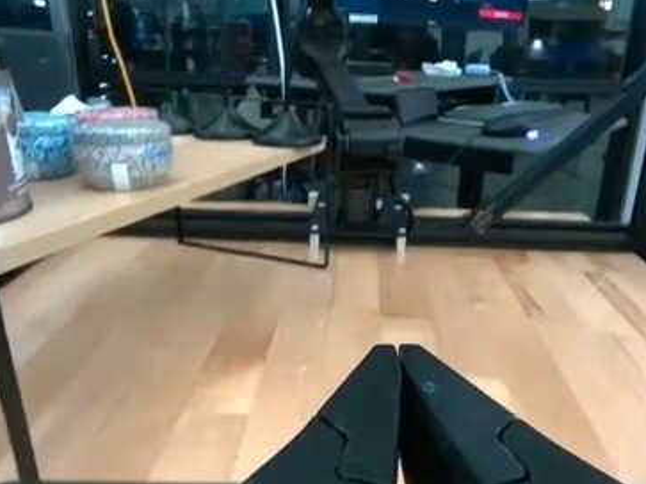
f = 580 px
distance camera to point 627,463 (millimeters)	346
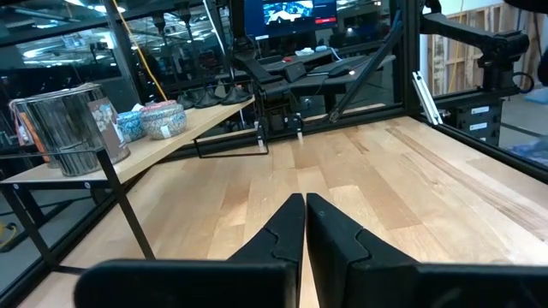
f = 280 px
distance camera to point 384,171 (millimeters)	491
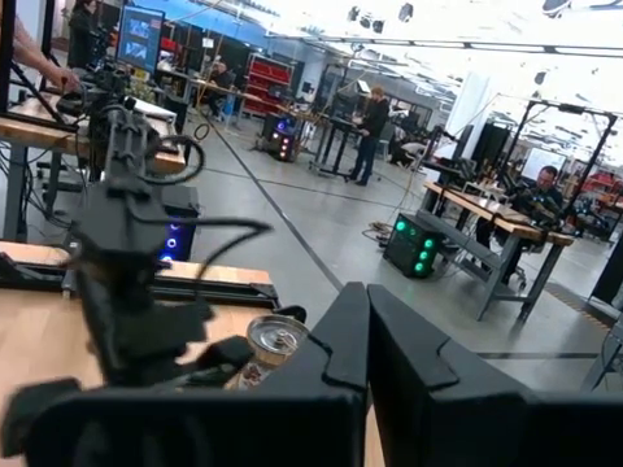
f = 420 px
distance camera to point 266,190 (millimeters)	4876
